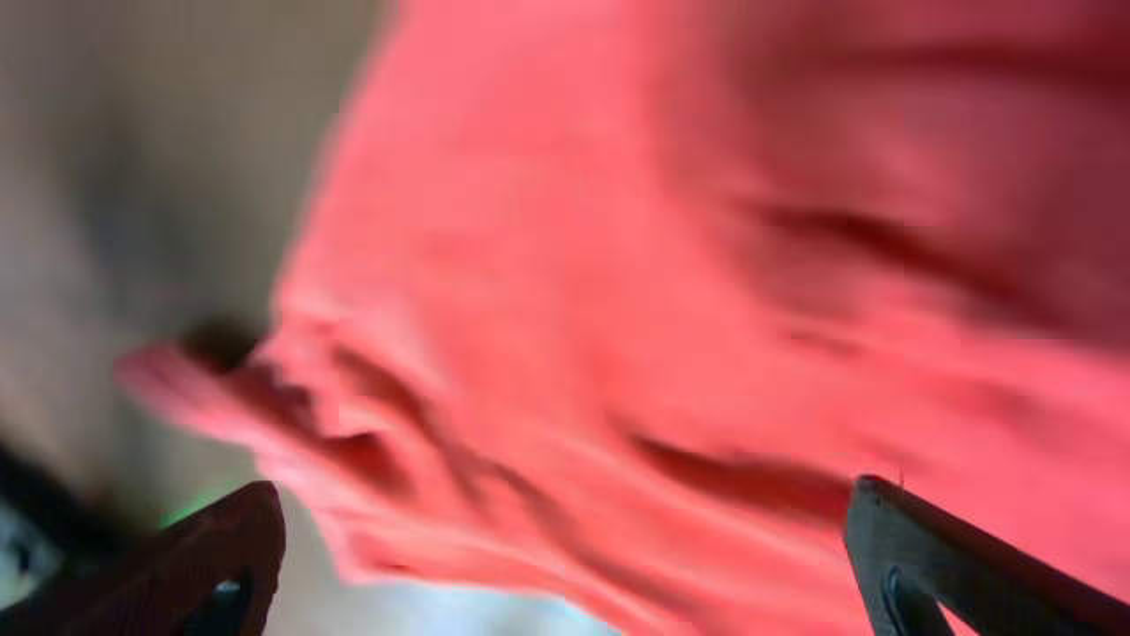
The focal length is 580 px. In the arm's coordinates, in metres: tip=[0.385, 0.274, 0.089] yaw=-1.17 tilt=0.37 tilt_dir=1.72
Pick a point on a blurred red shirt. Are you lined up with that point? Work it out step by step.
Blurred red shirt: at (708, 265)
Going straight down, the gripper lands at: (671, 331)
Gap right in the picture ≈ 0.011 m
Gap up in the picture ≈ 0.023 m
Picture right, in the arm's axes = (cos(yaw), sin(yaw)) = (cos(-1.17), sin(-1.17)) = (0.390, -0.921)
Picture up, in the arm's axes = (-sin(yaw), cos(yaw)) = (0.921, 0.390)
Move = gap right * picture right + gap up * picture up = 0.011 * (0.390, -0.921) + 0.023 * (0.921, 0.390) = (0.025, -0.001) m
New position = tip + move = (0.385, 0.274) + (0.025, -0.001) = (0.410, 0.273) m
Length of the move = sqrt(0.025^2 + (-0.001)^2) = 0.025 m
Lined up (within 0.02 m)? 0.025 >= 0.02, so no
